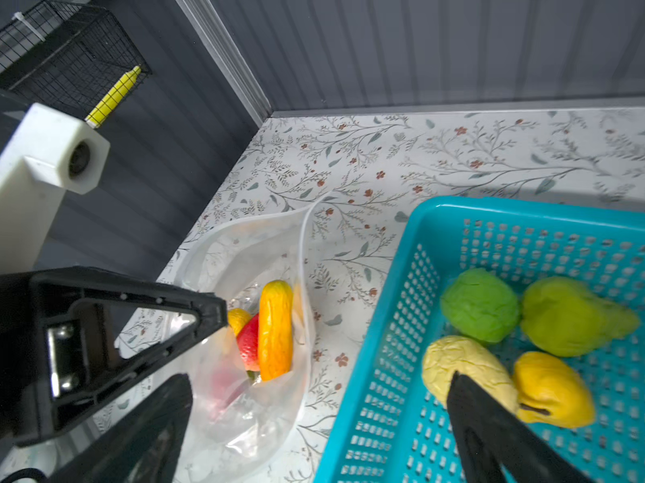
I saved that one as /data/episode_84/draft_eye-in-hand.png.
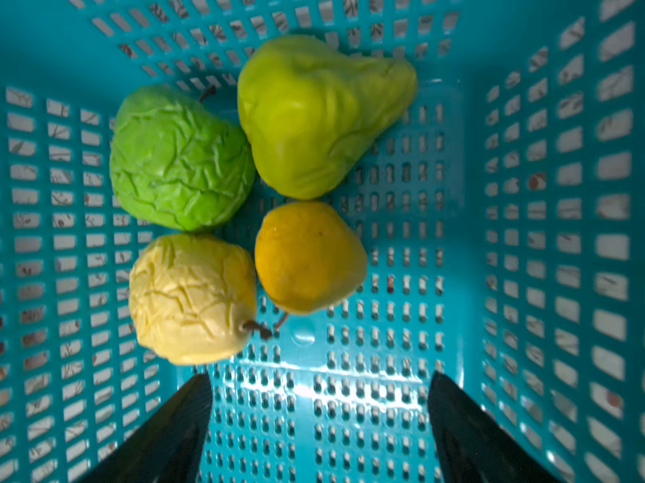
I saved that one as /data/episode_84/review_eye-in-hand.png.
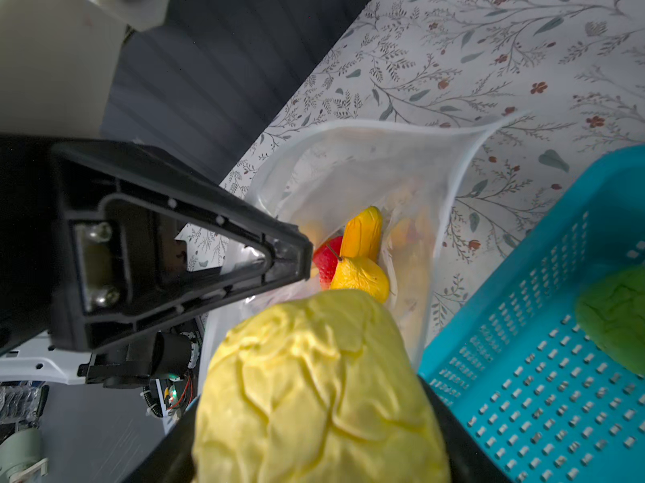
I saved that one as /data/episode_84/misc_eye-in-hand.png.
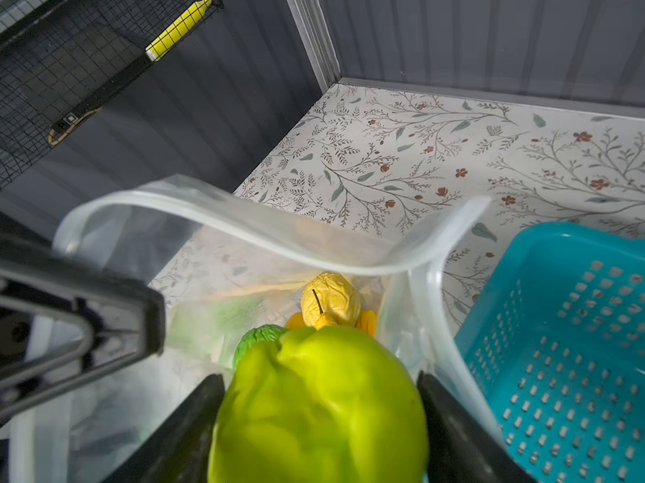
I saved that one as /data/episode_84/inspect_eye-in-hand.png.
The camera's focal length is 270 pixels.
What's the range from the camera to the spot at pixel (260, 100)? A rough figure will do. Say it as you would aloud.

Six hundred sixteen millimetres

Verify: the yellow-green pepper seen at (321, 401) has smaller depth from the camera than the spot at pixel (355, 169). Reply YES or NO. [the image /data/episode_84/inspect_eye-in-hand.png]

YES

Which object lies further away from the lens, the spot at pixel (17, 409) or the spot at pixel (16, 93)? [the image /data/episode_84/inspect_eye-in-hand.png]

The spot at pixel (16, 93)

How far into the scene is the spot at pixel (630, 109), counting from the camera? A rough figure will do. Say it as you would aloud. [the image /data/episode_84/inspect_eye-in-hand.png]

Three hundred forty-five millimetres

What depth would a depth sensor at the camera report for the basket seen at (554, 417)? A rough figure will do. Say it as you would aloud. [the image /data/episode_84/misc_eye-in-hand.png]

Two hundred thirty-one millimetres

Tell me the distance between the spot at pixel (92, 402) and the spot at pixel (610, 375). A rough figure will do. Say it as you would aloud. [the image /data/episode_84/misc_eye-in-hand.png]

Seven hundred eighty-two millimetres

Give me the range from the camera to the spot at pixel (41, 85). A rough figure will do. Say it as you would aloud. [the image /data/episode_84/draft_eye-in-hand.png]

Four hundred fifteen millimetres

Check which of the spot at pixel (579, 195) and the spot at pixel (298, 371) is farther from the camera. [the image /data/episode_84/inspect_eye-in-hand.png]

The spot at pixel (579, 195)

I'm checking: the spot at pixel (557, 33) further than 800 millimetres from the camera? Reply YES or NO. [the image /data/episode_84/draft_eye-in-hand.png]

NO

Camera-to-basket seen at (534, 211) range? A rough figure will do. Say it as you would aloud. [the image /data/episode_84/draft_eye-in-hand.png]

Two hundred forty-six millimetres

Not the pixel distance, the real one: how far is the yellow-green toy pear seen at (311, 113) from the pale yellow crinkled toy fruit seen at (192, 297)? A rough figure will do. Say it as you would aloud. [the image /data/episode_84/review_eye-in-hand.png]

Eighty-nine millimetres

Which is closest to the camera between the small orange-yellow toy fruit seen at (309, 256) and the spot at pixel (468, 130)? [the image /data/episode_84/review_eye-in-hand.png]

The small orange-yellow toy fruit seen at (309, 256)

